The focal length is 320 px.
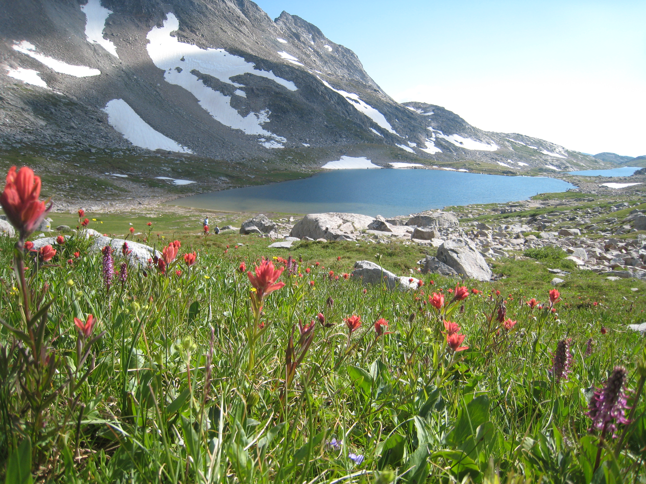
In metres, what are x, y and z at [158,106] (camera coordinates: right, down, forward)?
(-39.00, -32.09, 75.31)

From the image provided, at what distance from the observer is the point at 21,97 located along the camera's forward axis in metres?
53.4

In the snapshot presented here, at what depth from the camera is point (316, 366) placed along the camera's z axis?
157 cm

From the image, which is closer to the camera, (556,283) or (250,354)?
(250,354)

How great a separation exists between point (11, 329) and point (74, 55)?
323 feet

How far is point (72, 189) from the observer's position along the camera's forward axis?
120ft

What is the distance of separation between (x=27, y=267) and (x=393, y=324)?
3097 millimetres

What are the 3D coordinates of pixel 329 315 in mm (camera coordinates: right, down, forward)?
(53, 564, 2453)

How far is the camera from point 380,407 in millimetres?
1386

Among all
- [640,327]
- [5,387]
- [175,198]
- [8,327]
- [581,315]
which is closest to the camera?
[8,327]

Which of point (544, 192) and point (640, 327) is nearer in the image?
point (640, 327)

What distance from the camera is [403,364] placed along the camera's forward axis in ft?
6.09

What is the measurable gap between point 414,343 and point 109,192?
151ft

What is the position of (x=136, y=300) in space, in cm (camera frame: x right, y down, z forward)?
(-135, 42, 230)

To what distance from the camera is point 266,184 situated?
60.1 metres

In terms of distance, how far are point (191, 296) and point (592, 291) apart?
48.8 ft

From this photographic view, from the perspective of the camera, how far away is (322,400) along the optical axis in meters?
1.47

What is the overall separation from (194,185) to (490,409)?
53380 millimetres

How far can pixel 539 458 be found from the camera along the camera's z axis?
4.10 ft

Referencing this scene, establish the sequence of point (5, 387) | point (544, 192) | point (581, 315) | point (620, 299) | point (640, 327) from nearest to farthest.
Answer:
point (5, 387)
point (640, 327)
point (581, 315)
point (620, 299)
point (544, 192)

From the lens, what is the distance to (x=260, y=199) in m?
45.6

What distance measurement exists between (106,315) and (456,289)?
2230mm

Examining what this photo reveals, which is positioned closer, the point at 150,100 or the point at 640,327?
the point at 640,327
